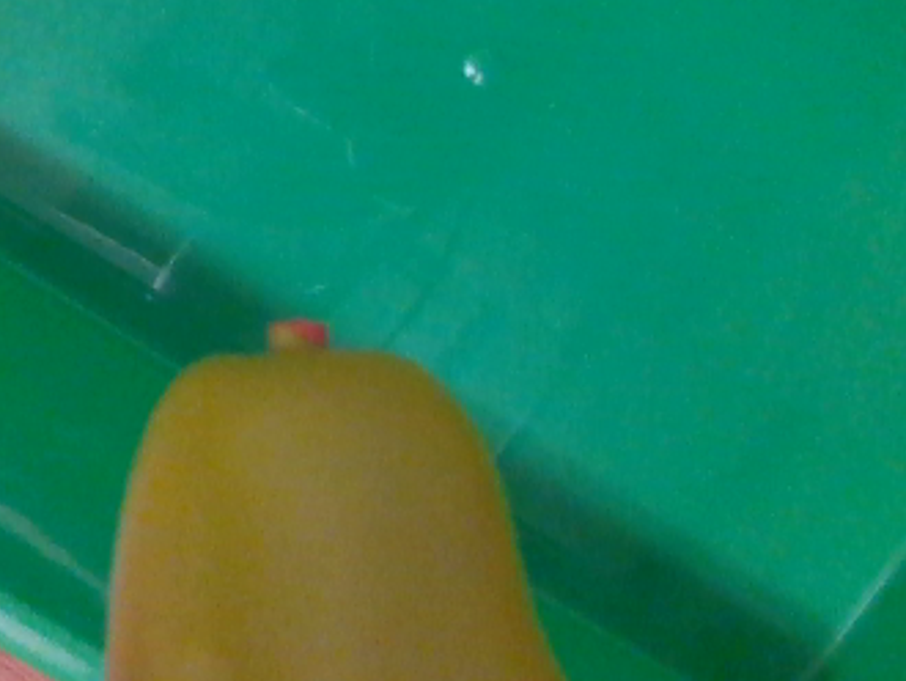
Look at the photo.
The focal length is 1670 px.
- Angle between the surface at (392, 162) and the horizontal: 1 degree
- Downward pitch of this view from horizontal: 76 degrees
